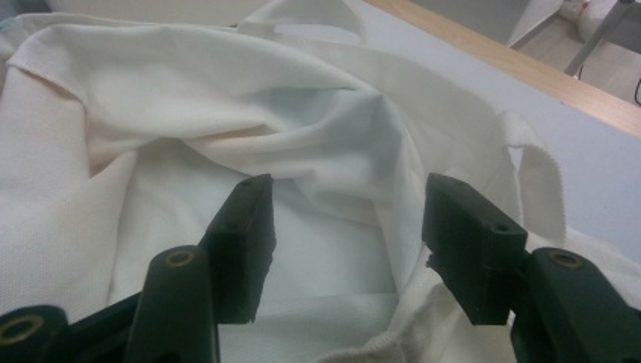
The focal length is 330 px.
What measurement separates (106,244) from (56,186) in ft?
0.109

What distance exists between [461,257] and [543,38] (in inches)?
86.14

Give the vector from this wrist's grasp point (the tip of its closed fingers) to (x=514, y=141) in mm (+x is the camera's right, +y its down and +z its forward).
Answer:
(60, -23, 3)

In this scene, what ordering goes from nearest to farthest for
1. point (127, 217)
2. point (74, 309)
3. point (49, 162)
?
point (74, 309) < point (49, 162) < point (127, 217)

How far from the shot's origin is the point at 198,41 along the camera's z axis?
179 millimetres

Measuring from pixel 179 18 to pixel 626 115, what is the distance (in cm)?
45.1

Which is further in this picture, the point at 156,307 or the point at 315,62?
the point at 315,62

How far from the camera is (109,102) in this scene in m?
0.182

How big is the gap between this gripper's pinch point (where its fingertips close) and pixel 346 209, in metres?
0.080

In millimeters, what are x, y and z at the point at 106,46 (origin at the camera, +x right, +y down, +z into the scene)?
(-116, -74, 178)

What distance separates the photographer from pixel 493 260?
0.235 feet

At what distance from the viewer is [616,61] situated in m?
1.624

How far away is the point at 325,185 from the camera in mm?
180

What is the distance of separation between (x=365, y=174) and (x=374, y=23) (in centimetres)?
26.0

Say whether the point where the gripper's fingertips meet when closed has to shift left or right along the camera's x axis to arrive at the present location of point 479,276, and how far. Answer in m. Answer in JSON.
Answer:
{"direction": "right", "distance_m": 0.028}

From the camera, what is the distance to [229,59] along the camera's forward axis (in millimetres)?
183

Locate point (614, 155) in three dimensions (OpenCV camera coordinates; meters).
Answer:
(0.236, -0.022, 0.260)

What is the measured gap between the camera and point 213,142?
193 millimetres

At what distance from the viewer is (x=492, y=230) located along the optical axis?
7.1 centimetres

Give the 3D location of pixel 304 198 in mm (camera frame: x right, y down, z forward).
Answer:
(-9, 10, 205)

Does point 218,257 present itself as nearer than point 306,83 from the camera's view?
Yes

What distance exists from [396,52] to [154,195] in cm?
26.6

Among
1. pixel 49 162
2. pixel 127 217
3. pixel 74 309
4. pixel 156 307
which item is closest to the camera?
pixel 156 307

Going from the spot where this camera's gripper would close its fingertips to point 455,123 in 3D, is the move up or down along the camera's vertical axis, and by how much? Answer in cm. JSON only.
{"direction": "up", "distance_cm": 3.9}

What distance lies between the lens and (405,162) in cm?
16.4

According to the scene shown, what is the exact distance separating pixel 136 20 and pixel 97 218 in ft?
0.656

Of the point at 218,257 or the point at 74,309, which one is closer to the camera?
the point at 218,257
